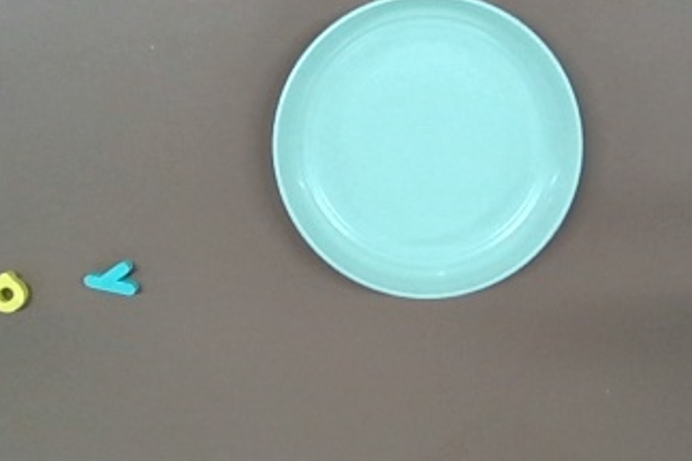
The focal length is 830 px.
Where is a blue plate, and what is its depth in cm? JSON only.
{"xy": [428, 124], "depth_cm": 55.0}
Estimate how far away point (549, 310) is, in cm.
58.0
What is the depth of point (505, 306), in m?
0.579
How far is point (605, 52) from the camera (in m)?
0.546
